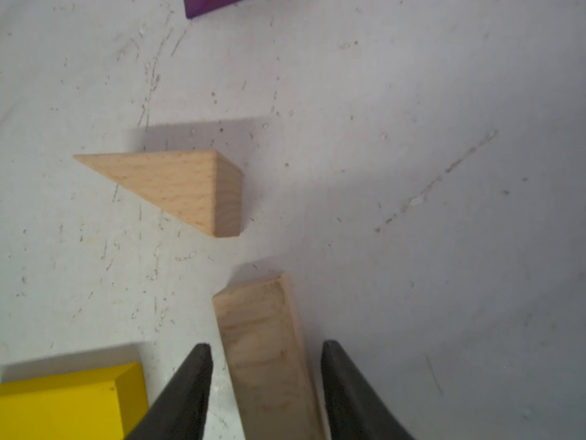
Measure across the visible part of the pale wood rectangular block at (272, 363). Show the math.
True size ≈ 2.8 cm
Edge pixels: (230, 374), (306, 355)
Size in pixels = sqrt((306 - 230)^2 + (374 - 355)^2) = 78 px
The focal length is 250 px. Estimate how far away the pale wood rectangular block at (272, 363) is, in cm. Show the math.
Distance = focal length * true size / size in pixels = 250 * 2.8 / 78 = 9.0 cm
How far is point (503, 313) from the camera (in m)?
0.089
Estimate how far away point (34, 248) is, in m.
0.131
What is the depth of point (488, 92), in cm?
9.3
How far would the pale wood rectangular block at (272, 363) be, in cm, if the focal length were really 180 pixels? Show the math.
Distance = focal length * true size / size in pixels = 180 * 2.8 / 78 = 6.5 cm
